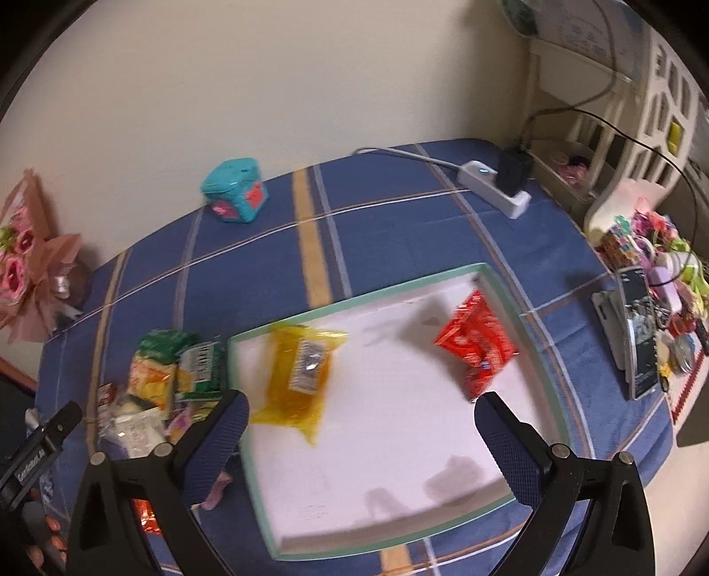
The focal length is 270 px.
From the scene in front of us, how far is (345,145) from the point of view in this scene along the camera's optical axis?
42.6 centimetres

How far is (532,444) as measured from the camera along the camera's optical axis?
0.064 meters

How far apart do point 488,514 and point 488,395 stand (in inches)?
7.25

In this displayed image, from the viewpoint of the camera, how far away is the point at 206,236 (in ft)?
1.259

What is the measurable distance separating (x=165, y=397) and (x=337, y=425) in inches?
7.79

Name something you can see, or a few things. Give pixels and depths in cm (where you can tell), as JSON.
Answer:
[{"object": "white power strip", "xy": [496, 186], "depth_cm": 32.8}, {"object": "stand", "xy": [611, 327]}, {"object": "yellow packet", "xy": [301, 377], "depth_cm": 21.6}, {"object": "red packet", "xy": [479, 350], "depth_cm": 21.2}]

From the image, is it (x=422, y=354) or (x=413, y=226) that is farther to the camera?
(x=413, y=226)

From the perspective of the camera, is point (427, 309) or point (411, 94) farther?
point (411, 94)

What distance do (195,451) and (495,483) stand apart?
0.796 ft

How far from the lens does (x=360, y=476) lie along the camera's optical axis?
0.209m

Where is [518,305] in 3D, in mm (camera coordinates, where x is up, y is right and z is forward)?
(6, 179, 271)

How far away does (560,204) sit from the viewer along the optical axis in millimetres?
347

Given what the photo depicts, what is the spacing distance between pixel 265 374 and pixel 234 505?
0.146 m

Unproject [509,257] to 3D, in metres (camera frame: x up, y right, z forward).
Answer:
(0.069, 0.190, 0.304)

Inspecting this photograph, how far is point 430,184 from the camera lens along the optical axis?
38.1 centimetres

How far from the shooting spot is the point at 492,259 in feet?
0.997

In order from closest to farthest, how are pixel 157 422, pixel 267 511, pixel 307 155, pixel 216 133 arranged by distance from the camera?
pixel 267 511
pixel 157 422
pixel 216 133
pixel 307 155

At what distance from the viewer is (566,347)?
0.785 ft
